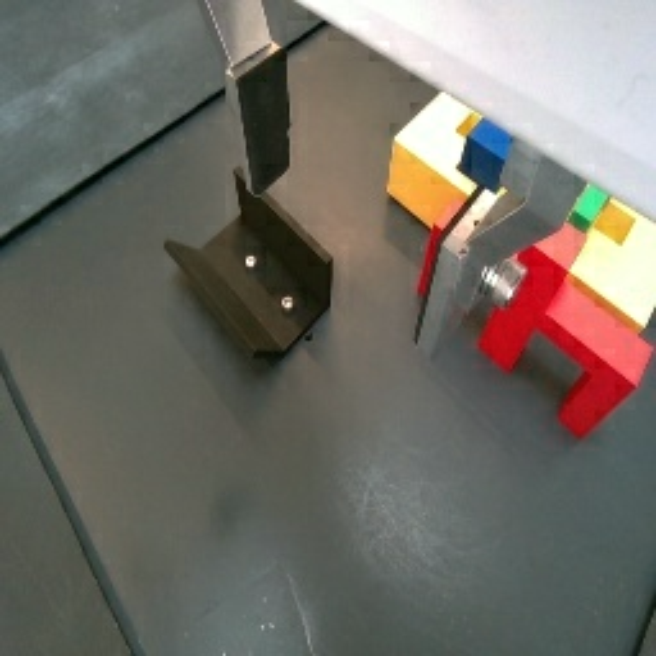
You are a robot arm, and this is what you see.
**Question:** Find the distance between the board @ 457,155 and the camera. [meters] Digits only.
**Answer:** 0.362

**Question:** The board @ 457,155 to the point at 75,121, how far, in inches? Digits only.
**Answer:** 15.3

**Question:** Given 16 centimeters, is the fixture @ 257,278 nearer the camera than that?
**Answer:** No

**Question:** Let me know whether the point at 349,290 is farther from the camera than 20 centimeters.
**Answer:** Yes

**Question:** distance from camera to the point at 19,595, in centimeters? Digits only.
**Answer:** 24.5

